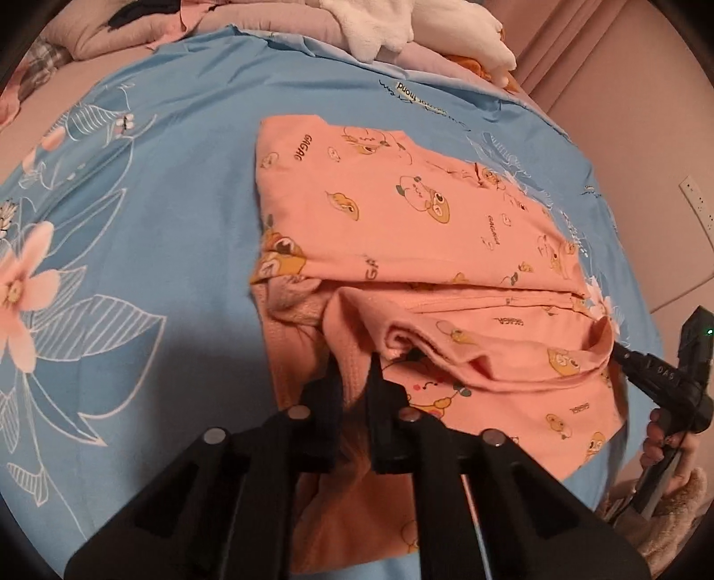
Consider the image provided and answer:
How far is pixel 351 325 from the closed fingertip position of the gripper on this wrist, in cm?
2.6

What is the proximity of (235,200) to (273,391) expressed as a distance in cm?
11.1

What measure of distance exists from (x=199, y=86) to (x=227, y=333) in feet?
0.87

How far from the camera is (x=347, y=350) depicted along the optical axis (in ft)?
0.35

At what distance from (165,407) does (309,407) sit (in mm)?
66

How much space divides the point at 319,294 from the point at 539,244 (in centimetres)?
24.9

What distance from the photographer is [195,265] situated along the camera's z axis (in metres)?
0.12

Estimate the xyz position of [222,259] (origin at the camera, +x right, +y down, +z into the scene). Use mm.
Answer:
(-69, -17, 128)

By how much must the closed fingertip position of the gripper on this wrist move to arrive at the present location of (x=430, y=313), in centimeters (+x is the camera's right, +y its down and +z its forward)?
(4.1, -2.3, 2.1)

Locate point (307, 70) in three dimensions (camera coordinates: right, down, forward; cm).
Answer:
(-6.6, -28.8, 26.4)

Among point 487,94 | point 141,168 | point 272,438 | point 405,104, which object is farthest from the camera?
point 487,94

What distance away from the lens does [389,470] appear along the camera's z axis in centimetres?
6.3

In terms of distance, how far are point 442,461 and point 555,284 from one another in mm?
237

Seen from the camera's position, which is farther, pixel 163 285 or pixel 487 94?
pixel 487 94

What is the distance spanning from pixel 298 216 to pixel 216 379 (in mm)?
82

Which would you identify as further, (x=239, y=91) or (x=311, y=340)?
(x=239, y=91)

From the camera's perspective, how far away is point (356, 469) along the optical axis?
0.09 m

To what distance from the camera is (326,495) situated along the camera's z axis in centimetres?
8.9

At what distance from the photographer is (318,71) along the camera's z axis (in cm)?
27.2

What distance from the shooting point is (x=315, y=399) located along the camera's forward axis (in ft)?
0.28

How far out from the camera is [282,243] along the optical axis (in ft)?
0.37

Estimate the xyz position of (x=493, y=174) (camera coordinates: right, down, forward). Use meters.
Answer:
(0.164, -0.143, 0.281)

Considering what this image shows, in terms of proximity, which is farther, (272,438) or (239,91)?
(239,91)

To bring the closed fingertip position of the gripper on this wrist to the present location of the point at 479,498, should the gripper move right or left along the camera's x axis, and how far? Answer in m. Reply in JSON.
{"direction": "right", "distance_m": 0.033}

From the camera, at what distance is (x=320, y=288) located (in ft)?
0.40

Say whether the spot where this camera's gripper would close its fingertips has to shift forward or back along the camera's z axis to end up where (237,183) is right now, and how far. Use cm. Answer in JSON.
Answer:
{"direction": "forward", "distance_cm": 2.1}

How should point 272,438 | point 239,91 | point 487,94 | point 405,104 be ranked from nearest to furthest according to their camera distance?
point 272,438
point 239,91
point 405,104
point 487,94
